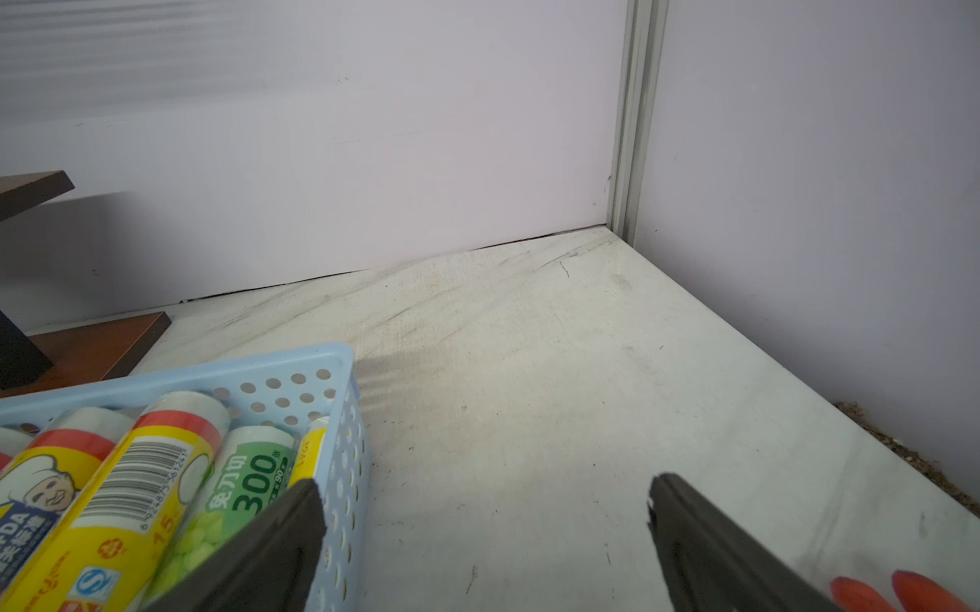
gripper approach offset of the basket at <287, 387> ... 10.5cm.
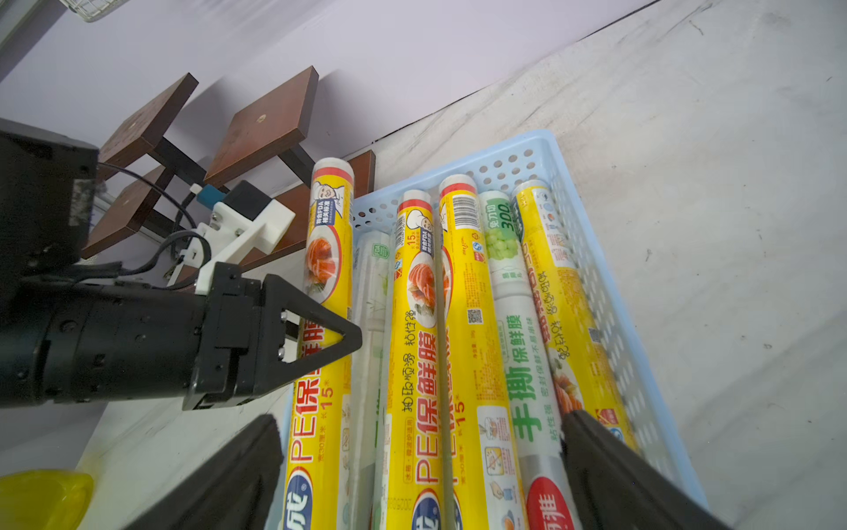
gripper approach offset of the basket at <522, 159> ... 24.4cm.
